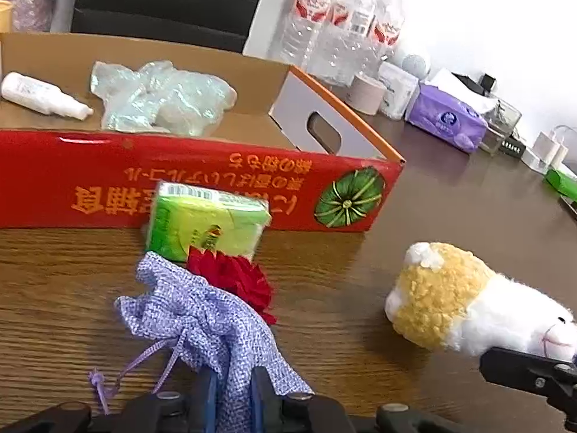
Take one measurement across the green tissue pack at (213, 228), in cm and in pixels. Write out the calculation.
True span ≈ 6.6 cm
Edge pixels: (150, 217), (260, 237)
Span in pixels = √((260 − 150)² + (237 − 217)²) = 112 px
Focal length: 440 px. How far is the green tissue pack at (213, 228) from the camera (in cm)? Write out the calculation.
Depth = focal length × true span / span in pixels = 440 × 6.6 / 112 = 25.9 cm
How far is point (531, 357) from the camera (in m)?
0.182
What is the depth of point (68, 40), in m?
0.376
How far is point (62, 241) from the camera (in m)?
0.264
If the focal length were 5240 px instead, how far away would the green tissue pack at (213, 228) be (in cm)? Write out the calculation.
Depth = focal length × true span / span in pixels = 5240 × 6.6 / 112 = 308.8 cm
